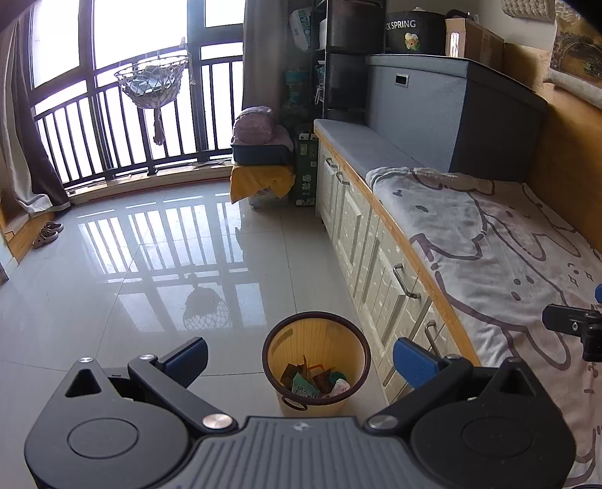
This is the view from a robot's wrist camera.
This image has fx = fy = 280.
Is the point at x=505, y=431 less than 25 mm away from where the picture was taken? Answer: Nope
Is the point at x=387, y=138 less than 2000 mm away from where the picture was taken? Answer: Yep
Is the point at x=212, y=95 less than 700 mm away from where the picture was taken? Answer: Nope
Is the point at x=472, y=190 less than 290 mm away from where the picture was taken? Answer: Nope
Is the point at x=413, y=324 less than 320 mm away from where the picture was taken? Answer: Nope
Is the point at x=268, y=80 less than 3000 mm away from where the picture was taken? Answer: Yep
